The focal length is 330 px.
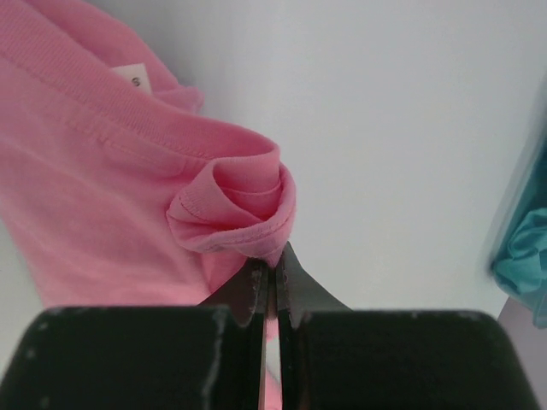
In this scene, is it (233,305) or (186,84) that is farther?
(186,84)

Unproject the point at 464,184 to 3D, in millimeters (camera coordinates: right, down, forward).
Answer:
(204, -23, 360)

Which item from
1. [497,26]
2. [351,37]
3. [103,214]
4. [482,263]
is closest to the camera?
[103,214]

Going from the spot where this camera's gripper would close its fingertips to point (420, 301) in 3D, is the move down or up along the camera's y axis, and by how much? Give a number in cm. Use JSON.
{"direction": "down", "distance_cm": 10.1}

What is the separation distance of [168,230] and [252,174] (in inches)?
1.97

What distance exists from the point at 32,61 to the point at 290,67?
4.98 inches

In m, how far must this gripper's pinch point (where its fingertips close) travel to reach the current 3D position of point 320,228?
0.12

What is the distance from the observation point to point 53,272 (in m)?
0.16

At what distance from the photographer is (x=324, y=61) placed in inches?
8.25

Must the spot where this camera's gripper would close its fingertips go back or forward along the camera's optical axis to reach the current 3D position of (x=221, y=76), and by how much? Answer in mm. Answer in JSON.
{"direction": "forward", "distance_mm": 28}

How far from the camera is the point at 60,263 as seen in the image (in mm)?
155

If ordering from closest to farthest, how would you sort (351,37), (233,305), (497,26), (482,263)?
(233,305), (351,37), (497,26), (482,263)

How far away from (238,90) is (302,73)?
0.04m

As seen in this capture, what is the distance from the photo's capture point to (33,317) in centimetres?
18.0

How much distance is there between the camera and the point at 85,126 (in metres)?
0.13

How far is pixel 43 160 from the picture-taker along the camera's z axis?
0.14m

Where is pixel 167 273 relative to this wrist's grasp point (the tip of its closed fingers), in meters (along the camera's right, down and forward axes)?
(-0.051, 0.015, 0.013)

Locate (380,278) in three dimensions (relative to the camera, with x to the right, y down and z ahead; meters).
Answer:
(0.107, 0.073, 0.341)

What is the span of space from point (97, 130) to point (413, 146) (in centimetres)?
24.3

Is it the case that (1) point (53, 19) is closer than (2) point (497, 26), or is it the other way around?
(1) point (53, 19)

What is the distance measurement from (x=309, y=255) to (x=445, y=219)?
0.19m

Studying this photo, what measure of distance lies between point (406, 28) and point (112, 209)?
0.23m

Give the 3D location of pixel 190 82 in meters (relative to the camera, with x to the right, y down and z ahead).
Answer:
(-0.043, -0.062, 0.169)

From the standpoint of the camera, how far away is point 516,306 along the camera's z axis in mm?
609

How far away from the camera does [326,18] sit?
20.0cm

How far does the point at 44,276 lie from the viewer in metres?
0.16
